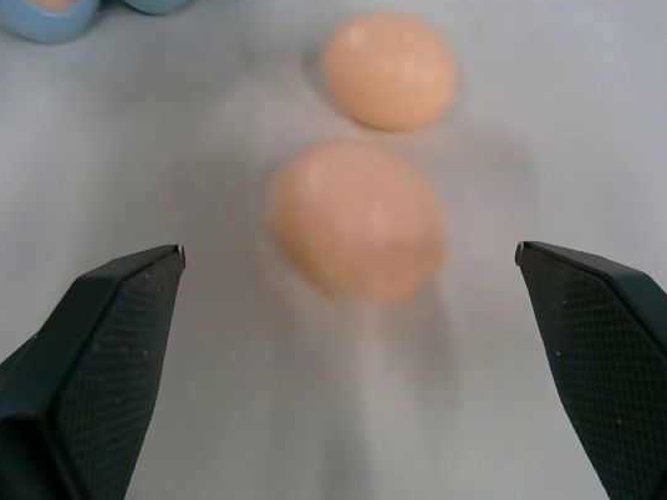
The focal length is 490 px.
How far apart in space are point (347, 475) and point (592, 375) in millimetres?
70

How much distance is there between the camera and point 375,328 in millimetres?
140

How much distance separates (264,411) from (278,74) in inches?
4.96

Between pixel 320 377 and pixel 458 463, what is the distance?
0.041 meters

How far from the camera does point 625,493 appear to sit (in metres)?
0.070

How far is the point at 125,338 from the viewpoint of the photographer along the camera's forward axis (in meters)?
0.073

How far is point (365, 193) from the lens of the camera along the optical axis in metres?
0.134

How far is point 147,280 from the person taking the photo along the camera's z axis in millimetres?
82

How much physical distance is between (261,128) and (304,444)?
4.07 inches

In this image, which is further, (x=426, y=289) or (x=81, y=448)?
(x=426, y=289)

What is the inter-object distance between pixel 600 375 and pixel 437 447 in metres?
0.064

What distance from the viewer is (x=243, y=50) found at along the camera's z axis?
0.194m

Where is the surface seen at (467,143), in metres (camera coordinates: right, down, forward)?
(0.050, -0.040, 0.183)

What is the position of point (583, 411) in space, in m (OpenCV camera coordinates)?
(0.040, 0.026, 0.080)

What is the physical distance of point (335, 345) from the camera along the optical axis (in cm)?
13.7

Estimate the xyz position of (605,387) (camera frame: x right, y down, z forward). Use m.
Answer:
(0.041, 0.021, 0.075)

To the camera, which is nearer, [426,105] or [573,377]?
[573,377]

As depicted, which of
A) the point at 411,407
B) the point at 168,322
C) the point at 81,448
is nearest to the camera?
the point at 81,448

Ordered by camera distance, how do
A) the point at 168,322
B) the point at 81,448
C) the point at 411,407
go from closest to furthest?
the point at 81,448
the point at 168,322
the point at 411,407

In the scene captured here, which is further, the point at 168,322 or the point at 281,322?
the point at 281,322

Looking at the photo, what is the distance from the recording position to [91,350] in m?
0.063

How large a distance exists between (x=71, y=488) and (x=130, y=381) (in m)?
0.018

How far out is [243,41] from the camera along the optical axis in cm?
19.6
